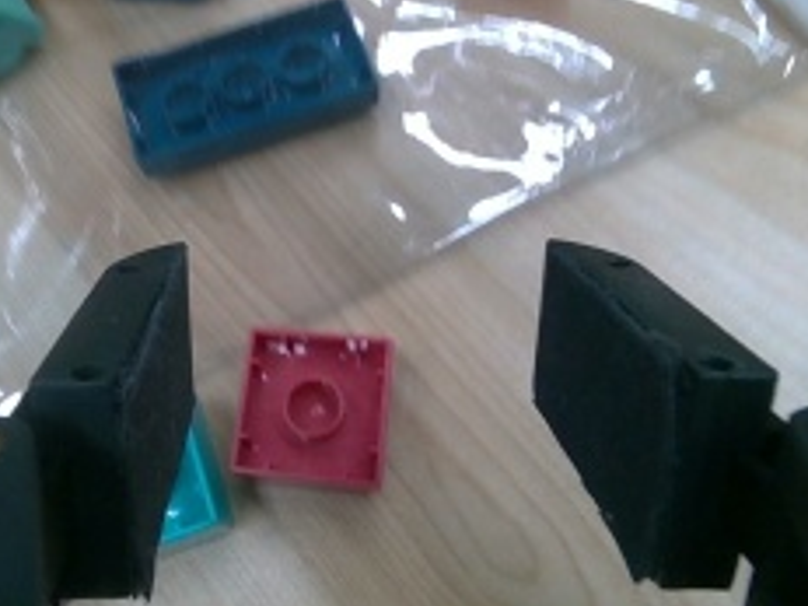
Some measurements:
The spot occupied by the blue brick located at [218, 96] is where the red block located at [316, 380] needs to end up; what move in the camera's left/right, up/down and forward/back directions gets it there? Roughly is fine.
Left by 1 inch, up by 3 inches and forward by 1 inch.

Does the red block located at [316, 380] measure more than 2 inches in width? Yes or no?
No.

